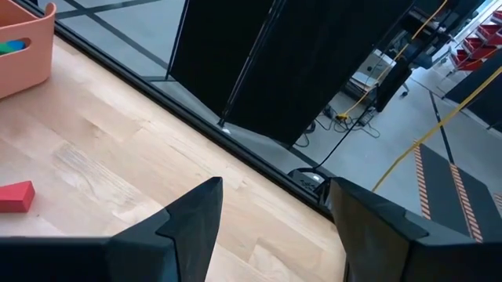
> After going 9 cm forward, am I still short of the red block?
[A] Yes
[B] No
[A] Yes
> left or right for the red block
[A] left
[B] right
[A] left
